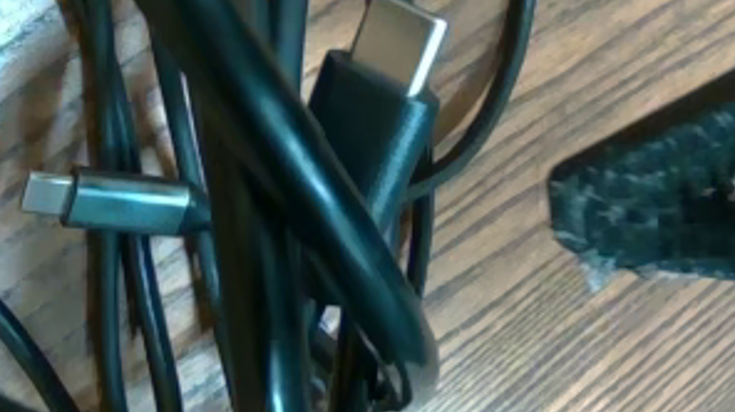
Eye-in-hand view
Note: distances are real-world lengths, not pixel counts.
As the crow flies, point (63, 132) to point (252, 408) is 92 millimetres.
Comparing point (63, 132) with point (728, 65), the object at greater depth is point (728, 65).
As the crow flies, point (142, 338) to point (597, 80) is 130 millimetres.
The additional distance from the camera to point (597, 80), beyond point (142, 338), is 56 millimetres.
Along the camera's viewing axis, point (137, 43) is 153 millimetres out.
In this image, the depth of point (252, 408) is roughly 75 millimetres.
